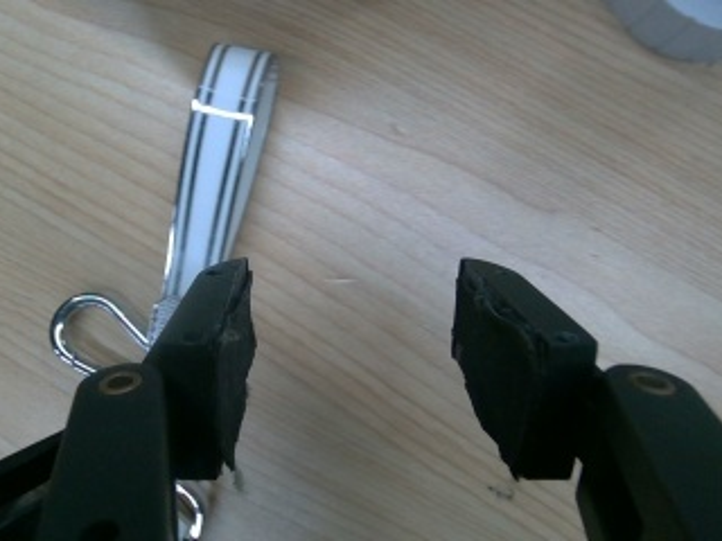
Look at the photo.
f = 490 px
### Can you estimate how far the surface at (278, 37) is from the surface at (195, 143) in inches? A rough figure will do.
2 inches

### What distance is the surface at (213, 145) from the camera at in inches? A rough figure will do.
5 inches

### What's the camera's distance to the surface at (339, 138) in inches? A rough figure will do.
6 inches

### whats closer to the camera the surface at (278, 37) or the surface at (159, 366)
The surface at (159, 366)

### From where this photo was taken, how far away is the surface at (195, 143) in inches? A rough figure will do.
5 inches

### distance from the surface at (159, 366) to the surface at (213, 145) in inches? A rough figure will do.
3 inches

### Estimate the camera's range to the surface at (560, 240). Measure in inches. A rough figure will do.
6 inches

